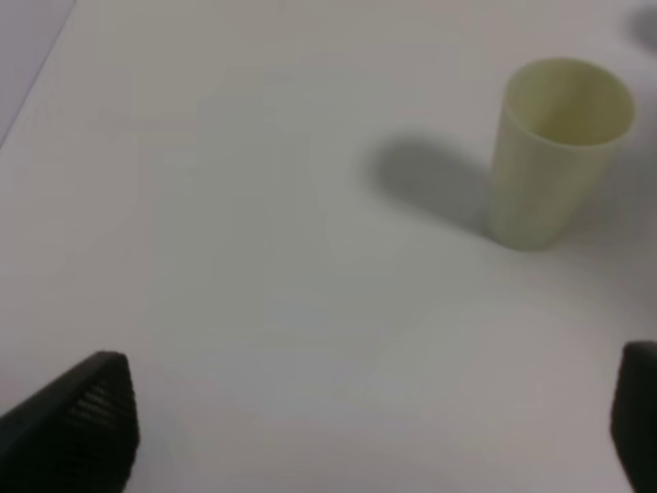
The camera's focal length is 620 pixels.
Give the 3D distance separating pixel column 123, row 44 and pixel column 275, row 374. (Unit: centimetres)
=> That's roughly 30.7 centimetres.
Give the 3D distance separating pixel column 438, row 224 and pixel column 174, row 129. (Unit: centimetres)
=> That's roughly 19.9 centimetres.
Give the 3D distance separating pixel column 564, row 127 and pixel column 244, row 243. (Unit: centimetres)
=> That's roughly 20.0 centimetres.
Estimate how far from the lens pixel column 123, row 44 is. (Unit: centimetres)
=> About 49.4 centimetres.
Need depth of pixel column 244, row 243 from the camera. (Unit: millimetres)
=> Roughly 391 millimetres.
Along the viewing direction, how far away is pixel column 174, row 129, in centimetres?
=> Depth: 44.4 centimetres.
